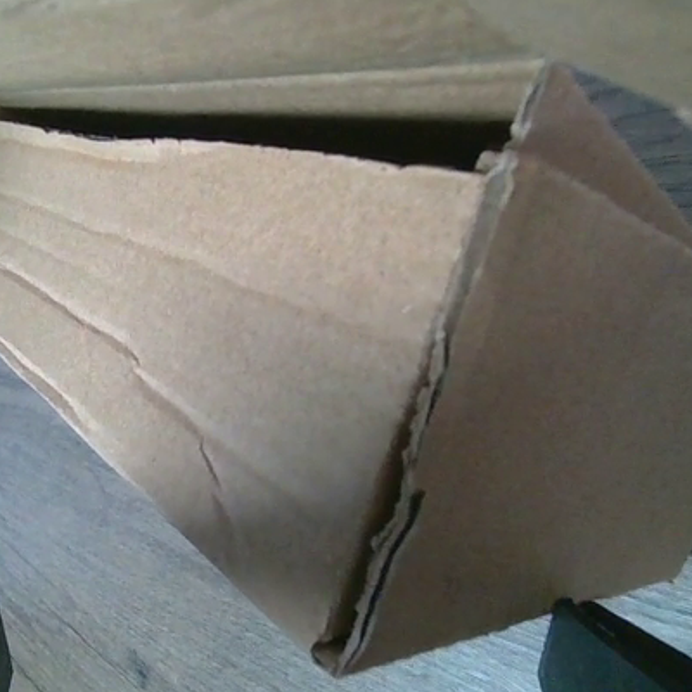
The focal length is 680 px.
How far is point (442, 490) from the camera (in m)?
0.068
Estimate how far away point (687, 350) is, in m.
0.091
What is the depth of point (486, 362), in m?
0.065
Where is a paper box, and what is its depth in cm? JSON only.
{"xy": [443, 398], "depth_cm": 6.3}
